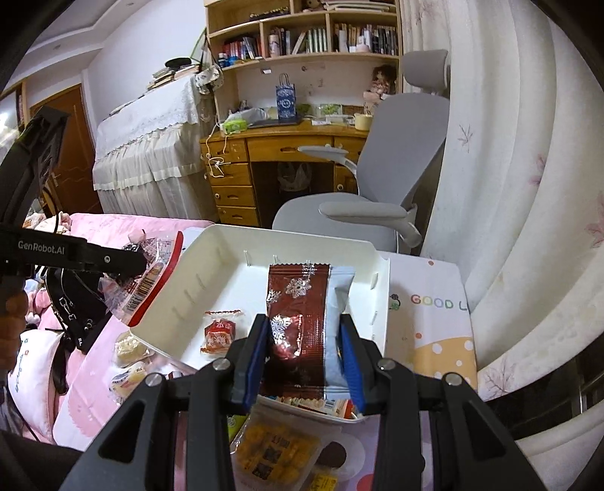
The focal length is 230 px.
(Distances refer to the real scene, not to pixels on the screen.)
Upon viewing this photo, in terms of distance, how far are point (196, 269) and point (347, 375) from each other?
0.353 metres

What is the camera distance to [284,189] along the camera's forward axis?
161.6 cm

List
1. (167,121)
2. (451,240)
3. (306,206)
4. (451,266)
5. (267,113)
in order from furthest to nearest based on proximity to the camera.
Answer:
(267,113), (167,121), (306,206), (451,240), (451,266)

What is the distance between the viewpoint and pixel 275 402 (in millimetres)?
176

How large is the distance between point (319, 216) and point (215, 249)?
1.865ft

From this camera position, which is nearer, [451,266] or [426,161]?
[451,266]

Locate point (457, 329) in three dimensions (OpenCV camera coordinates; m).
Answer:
(0.247, 0.110, 0.296)

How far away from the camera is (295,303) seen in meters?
0.117

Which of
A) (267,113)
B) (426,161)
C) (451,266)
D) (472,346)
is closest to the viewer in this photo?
(472,346)

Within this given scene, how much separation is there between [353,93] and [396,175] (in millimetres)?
1007

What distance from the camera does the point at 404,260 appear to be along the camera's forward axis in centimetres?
42.2

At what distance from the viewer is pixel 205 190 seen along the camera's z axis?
146.7cm

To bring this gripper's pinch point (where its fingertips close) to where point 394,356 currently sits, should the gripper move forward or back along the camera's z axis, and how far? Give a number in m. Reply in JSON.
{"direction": "forward", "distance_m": 0.154}

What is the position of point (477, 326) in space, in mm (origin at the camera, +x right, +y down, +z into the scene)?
(277, 106, 278)

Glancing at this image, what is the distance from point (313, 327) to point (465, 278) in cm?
40.9

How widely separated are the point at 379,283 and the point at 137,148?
185.3 centimetres

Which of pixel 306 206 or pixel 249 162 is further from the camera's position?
pixel 249 162

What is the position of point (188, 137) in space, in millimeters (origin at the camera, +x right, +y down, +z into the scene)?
(-744, -793, 1214)

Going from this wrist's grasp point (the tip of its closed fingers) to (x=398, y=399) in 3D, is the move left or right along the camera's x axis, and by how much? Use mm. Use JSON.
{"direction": "right", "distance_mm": 28}

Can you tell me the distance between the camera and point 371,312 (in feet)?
1.100

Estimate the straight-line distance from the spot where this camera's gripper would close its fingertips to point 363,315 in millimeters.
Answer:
231

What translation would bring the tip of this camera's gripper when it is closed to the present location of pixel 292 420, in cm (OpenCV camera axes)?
(-1.2, 13.7, 7.8)

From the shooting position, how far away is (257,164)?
1323 millimetres

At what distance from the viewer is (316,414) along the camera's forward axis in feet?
0.544

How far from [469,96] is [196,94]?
1.513m

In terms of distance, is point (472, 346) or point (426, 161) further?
point (426, 161)

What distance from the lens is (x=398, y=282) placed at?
382 millimetres
